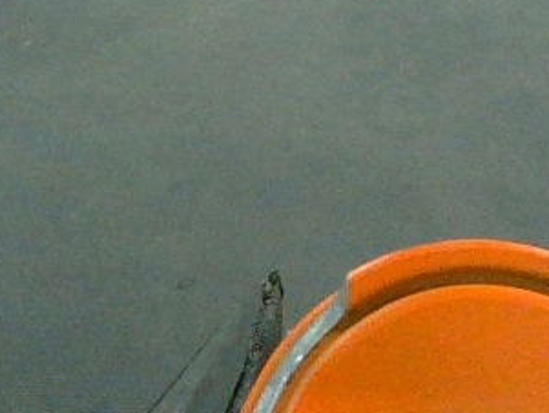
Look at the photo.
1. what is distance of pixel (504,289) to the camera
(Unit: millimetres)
66 mm
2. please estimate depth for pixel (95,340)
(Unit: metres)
0.403 m
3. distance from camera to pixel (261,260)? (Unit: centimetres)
44.9 cm
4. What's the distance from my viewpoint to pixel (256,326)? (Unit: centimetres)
7.4 cm
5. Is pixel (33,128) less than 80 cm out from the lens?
yes
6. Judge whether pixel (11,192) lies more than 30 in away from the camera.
no
